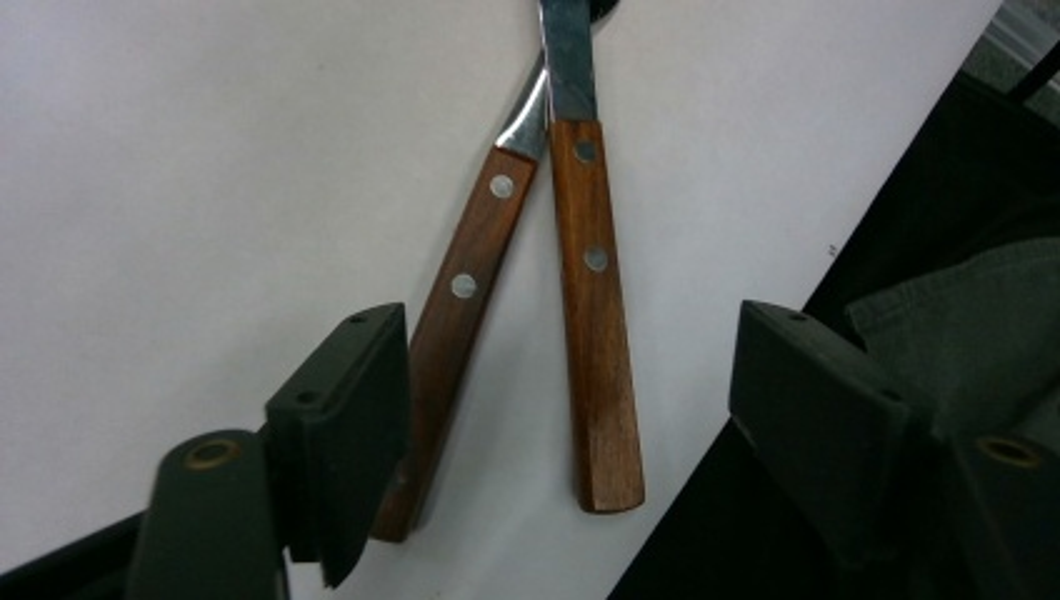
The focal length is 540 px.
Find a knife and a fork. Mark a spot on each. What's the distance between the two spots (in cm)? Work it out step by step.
Knife: pixel (596, 288), depth ≈ 13.4 cm
Fork: pixel (468, 268), depth ≈ 13.1 cm
Difference in the image plane ≈ 3.1 cm
Depth difference = 13.4 − 13.1 = 0.3 cm
Distance = √(difference in the image plane² + depth difference²) = √(3.1² + 0.3²) = 3.1 cm
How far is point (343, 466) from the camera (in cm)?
6.8
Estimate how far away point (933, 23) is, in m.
0.17
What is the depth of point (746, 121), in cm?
15.6
